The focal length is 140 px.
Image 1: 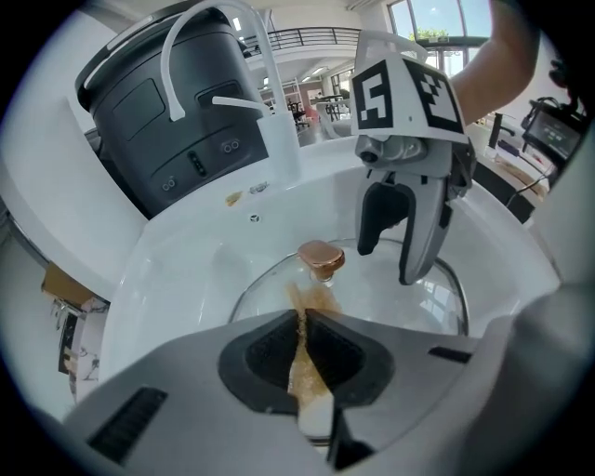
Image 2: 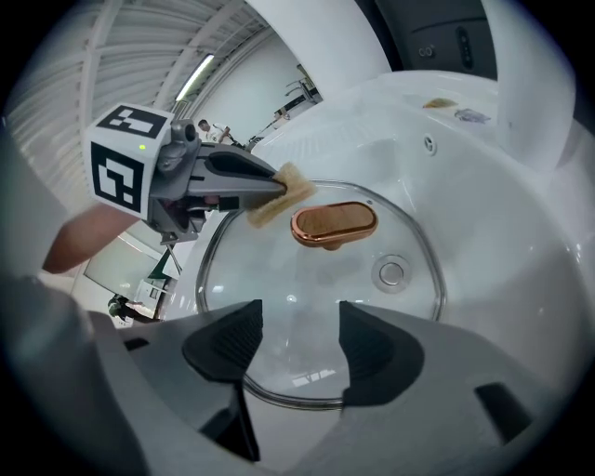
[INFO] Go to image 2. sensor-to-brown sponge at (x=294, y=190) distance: 15.8 cm.
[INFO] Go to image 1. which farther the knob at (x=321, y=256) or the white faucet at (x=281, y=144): The white faucet.
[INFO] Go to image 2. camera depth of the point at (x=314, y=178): 27.0 cm.
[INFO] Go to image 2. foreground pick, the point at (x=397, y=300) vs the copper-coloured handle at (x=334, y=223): The copper-coloured handle at (x=334, y=223).
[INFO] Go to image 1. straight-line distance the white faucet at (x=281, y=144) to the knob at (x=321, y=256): 18.3 cm.
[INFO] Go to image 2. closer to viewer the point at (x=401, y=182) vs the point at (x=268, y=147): The point at (x=401, y=182).
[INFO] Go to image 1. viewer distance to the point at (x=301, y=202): 26.4 cm.
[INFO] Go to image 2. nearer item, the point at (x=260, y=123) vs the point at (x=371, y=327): The point at (x=371, y=327).
